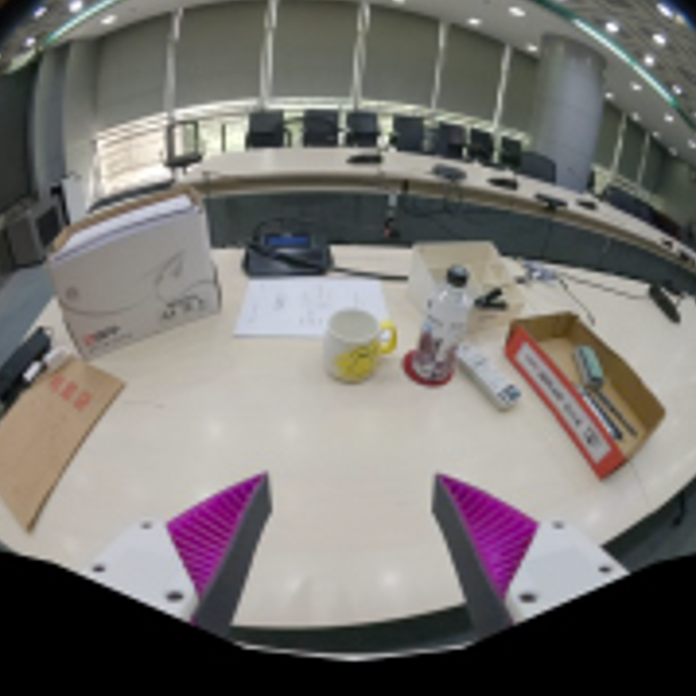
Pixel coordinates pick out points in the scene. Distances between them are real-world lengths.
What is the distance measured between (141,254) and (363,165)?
1.665 metres

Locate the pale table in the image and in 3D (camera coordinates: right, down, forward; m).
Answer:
(309, 464), at (-0.051, 0.152, 0.424)

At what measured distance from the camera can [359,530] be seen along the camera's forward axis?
1.182 ft

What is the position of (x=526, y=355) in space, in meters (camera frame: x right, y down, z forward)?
(0.325, 0.013, 0.558)

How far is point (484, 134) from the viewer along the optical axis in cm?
451.7

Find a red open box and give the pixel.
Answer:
(585,386)

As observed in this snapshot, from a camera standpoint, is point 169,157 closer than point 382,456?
No

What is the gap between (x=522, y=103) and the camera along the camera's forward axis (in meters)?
4.360

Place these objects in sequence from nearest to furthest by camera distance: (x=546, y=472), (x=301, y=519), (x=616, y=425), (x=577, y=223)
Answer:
(x=301, y=519), (x=546, y=472), (x=616, y=425), (x=577, y=223)

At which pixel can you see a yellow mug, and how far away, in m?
(363,344), 0.483 m

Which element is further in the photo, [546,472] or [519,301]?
[519,301]

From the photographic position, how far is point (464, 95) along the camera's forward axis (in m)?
4.222

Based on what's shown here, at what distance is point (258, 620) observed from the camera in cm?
26.4

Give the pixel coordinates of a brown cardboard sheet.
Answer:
[48,437]

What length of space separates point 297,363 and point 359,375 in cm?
10.8

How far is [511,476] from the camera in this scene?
0.420m

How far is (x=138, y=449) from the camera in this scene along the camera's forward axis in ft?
1.330

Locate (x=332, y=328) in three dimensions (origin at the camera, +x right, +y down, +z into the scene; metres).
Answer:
(-0.024, -0.030, 0.524)

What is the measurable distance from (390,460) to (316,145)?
4.780 meters

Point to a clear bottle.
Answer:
(441, 328)

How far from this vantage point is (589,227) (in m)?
1.887

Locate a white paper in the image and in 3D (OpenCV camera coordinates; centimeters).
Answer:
(289, 305), at (-11.8, -8.7, 67.7)

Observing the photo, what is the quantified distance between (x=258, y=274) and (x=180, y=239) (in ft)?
0.831
